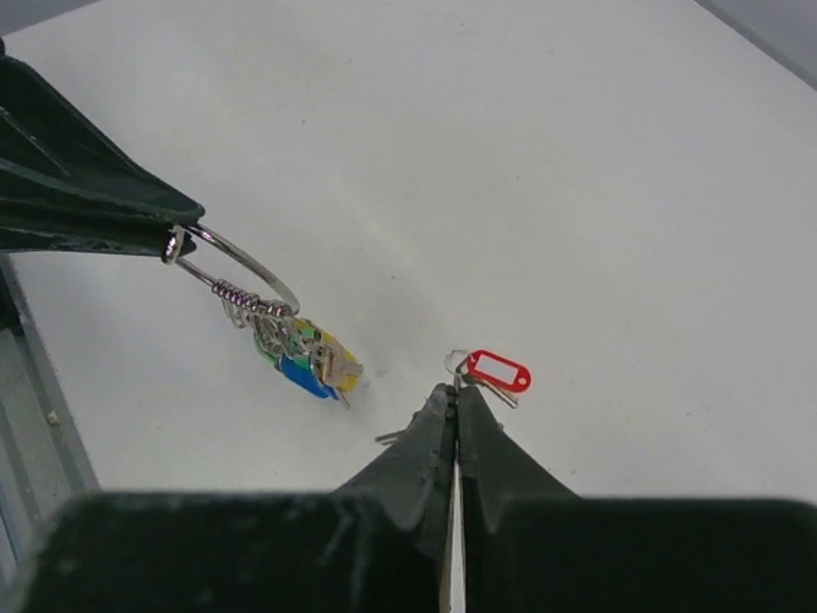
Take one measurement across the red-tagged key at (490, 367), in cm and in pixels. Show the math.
Physical size ≈ 5.0 cm
Opposite edges: (467, 358), (530, 384)
Apparent size = √((530 − 467)² + (384 − 358)²) = 68 px
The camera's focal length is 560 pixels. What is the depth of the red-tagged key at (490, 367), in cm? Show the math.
Distance = focal length × physical size ÷ apparent size = 560 × 5.0 ÷ 68 = 41.2 cm
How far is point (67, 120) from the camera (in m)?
0.190
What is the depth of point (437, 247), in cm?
46.4
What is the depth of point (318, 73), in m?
0.555
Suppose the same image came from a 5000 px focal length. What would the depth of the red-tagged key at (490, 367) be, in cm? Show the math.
Distance = focal length × physical size ÷ apparent size = 5000 × 5.0 ÷ 68 = 367.6 cm
